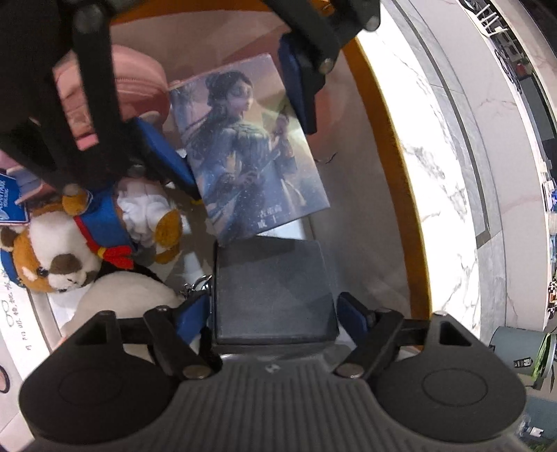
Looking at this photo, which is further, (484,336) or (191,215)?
(484,336)

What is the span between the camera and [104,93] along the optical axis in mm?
50

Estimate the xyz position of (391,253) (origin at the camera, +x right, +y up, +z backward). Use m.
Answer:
(0.058, -0.010, -0.122)

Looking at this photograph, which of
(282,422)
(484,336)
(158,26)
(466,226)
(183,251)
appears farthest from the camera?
(484,336)

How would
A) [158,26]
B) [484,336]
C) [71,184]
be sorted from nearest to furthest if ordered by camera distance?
[71,184], [158,26], [484,336]

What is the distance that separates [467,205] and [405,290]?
0.917ft

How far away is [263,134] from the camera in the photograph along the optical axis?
115mm

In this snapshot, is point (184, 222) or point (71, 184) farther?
point (184, 222)

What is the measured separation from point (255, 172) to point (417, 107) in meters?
0.28

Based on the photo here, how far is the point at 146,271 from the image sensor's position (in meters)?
0.17

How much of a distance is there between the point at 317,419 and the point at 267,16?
0.18 metres

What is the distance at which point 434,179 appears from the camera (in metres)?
0.27

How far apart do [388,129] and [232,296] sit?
0.338ft

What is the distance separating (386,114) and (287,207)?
6.4 centimetres

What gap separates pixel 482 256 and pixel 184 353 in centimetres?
134.7

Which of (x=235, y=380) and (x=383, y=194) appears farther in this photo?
(x=383, y=194)

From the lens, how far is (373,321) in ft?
0.30

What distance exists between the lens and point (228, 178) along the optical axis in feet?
0.38

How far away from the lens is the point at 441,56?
1.00 m

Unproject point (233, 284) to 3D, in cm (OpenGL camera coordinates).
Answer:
(-1.9, -2.3, -11.5)

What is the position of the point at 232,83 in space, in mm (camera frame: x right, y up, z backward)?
(-21, 73, -111)

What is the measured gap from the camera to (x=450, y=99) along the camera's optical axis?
963mm

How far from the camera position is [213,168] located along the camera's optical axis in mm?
116
